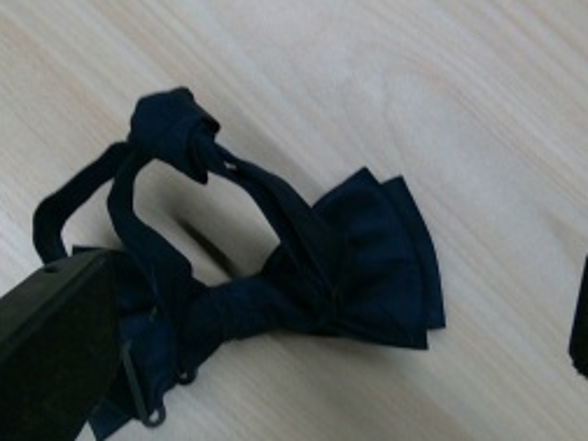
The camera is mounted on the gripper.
Q: which of the spot at pixel (346, 292) and the spot at pixel (276, 66) does the camera see from farther away
a: the spot at pixel (346, 292) b: the spot at pixel (276, 66)
A: b
Q: please estimate depth for the spot at pixel (568, 388)
a: 156 mm b: 87 mm
A: a
Q: distance from camera to the spot at pixel (15, 29)?
a: 111 mm b: 77 mm c: 160 mm
A: c
Q: the camera and the spot at pixel (358, 304) less than 200 mm apart?
a: No b: Yes
A: b
Q: Is it more than 110 mm from the camera to the spot at pixel (388, 386)?
a: No b: Yes
A: b
Q: What's the range from the camera to the spot at pixel (40, 96)?
a: 309 mm b: 158 mm
A: b
